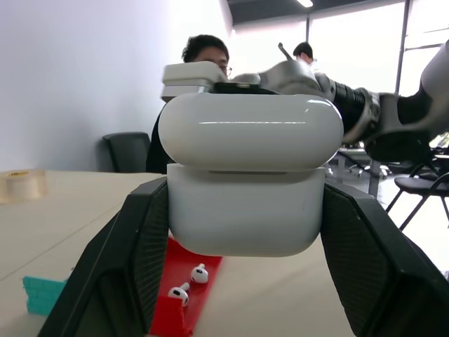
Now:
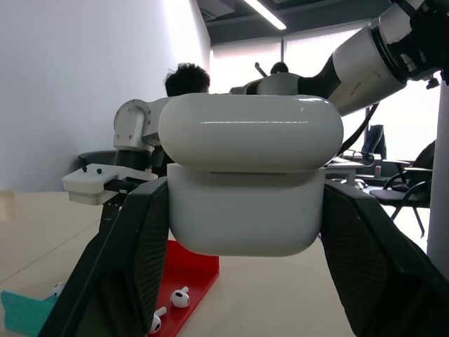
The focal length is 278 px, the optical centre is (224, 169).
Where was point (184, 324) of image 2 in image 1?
[204, 301]
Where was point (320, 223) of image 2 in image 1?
on the gripper
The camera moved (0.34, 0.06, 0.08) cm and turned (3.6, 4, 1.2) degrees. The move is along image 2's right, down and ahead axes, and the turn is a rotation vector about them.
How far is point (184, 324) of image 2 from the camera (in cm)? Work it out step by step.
Match in image 1: (204, 301)
Lens distortion: small
With the camera's turn undone = (204, 301) rotated by (-3.6, -4, -1.2) degrees = (186, 325)
Parallax in x = 186 − 184 = 2 px, too small to triangulate
Depth by eye ≈ 27.0 cm
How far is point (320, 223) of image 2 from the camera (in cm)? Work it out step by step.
Match in image 1: it moves with the camera, so can't triangulate
Depth by eye ≈ 8.9 cm
